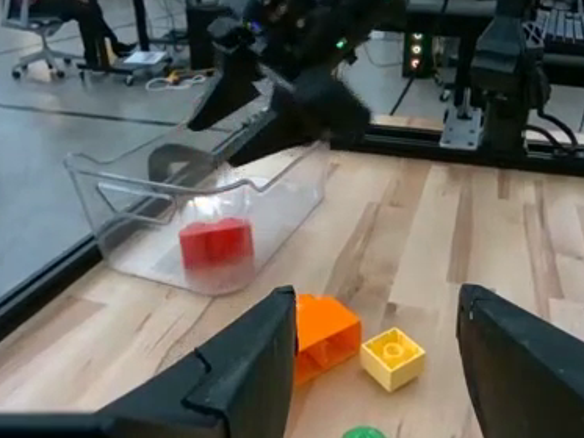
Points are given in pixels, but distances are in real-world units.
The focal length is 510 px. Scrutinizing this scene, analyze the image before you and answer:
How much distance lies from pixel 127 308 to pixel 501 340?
39.1 cm

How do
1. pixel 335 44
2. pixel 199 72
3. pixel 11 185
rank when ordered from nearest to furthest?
pixel 335 44
pixel 11 185
pixel 199 72

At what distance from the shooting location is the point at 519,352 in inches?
2.90

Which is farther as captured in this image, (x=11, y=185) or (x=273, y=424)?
(x=11, y=185)

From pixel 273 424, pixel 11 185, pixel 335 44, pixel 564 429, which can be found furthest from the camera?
pixel 11 185

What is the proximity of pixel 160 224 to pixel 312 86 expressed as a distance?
0.169 meters

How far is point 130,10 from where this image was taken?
4640 millimetres

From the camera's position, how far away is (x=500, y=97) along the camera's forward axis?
2.057 ft

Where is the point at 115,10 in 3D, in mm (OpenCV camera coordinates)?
(-1545, -1839, 4579)

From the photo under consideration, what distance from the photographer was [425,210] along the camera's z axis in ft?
1.834

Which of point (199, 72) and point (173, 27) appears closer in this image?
point (199, 72)

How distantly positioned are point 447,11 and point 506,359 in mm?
1124

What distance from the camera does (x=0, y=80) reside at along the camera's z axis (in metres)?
4.507

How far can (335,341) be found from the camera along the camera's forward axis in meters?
0.351

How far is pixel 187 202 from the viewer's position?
405 millimetres

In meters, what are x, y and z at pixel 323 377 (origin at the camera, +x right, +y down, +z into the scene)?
(0.022, 0.110, 0.350)

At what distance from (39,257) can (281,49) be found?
2.050 m

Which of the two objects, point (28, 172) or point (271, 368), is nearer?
point (271, 368)

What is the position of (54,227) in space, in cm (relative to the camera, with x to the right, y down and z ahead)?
(-105.6, 3.8, 235.5)

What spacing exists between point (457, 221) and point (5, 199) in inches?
103.54

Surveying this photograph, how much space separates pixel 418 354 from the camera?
332mm

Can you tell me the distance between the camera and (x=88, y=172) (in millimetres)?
409

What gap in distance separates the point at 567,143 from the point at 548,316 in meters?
0.352
